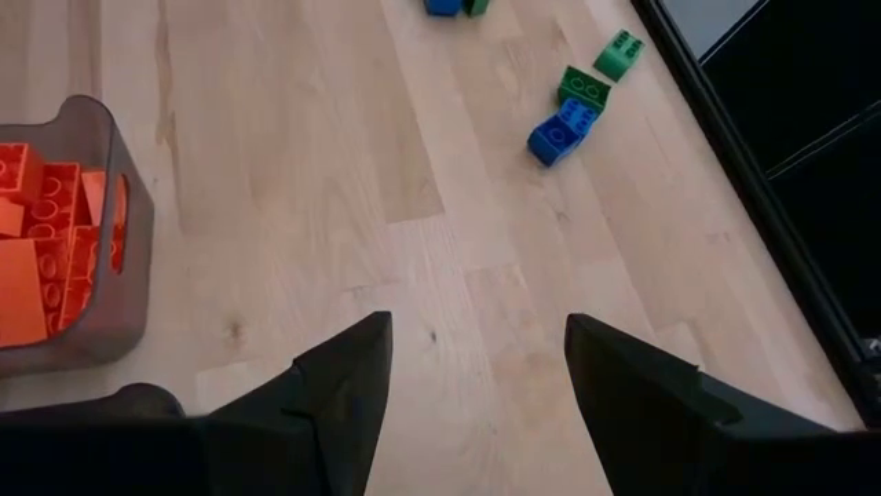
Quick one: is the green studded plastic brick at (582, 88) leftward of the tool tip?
no

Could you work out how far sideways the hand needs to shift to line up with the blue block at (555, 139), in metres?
right 0.08 m

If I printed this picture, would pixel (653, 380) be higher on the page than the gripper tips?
no

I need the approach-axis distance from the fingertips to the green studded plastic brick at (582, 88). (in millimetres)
~350 mm

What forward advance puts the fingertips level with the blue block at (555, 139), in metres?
~0.30 m

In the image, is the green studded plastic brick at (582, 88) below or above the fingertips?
above

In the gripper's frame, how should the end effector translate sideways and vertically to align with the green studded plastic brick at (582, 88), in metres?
right 0.12 m, up 0.05 m

